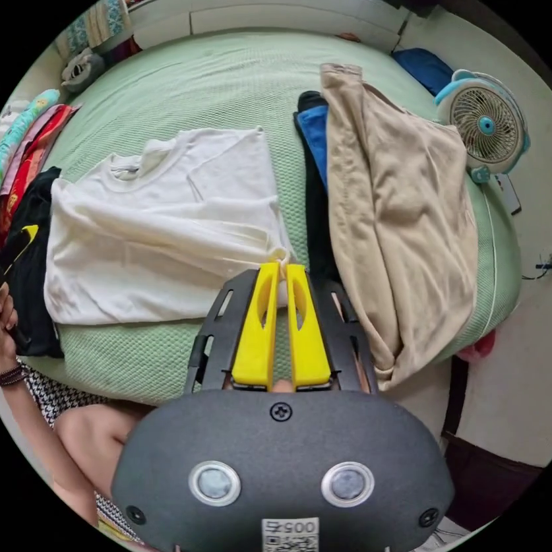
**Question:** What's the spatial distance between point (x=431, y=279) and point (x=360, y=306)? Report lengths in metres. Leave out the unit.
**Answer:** 0.094

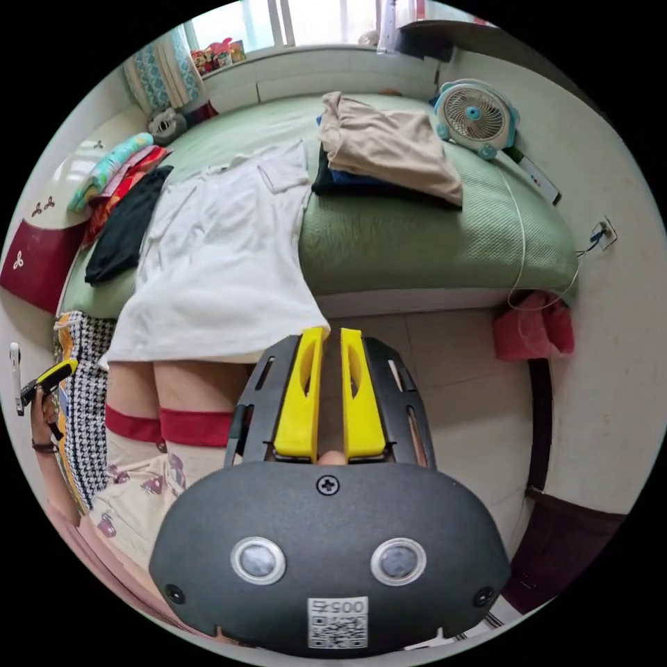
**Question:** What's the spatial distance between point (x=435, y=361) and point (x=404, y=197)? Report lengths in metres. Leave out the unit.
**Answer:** 0.683

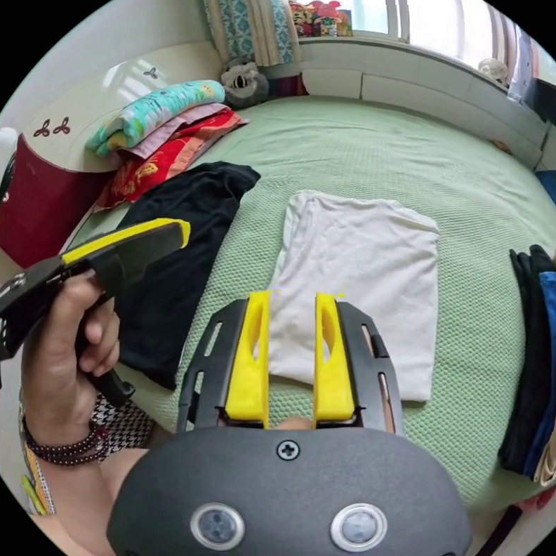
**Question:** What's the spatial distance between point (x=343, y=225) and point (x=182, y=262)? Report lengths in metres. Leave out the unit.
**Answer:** 0.290

